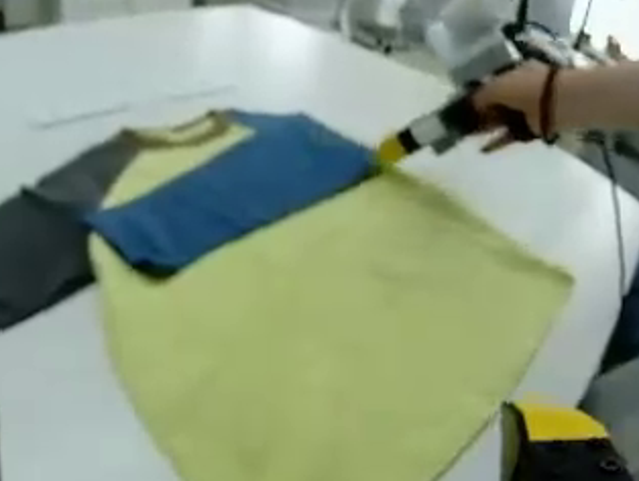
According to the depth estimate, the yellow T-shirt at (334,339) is 0.28 metres from the camera.
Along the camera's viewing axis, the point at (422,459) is 0.22 metres out.
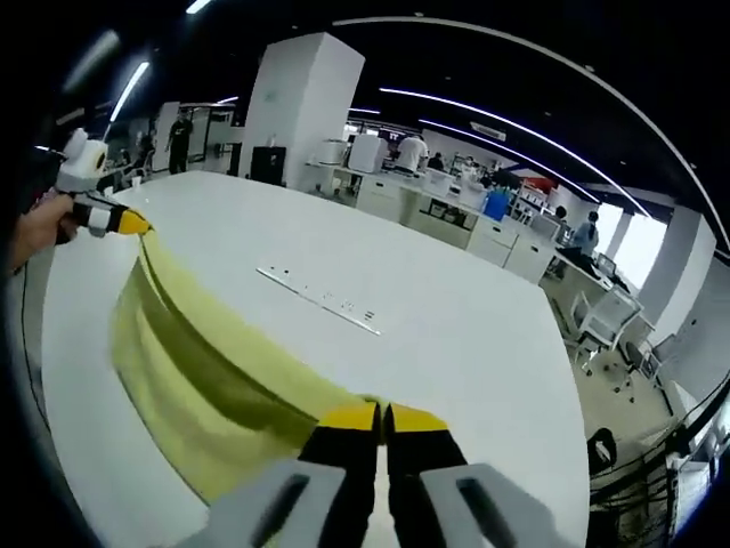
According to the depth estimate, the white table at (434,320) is 0.46 metres from the camera.
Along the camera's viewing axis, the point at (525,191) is 4.53 metres out.
